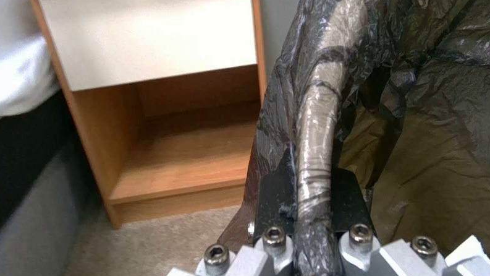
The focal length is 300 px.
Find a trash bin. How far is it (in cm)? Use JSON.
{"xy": [465, 42], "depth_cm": 19.5}
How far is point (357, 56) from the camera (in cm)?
13.6
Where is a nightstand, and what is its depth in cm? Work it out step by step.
Pixel: (152, 33)
Endpoints: (66, 98), (263, 60)
Apparent size = sqrt((263 - 66)^2 + (98 - 60)^2) = 201 px
Real size ≈ 38.9 cm
Depth = focal length * real size / apparent size = 300 * 38.9 / 201 = 58.1 cm
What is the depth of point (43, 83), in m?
0.541
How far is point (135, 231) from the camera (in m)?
0.709
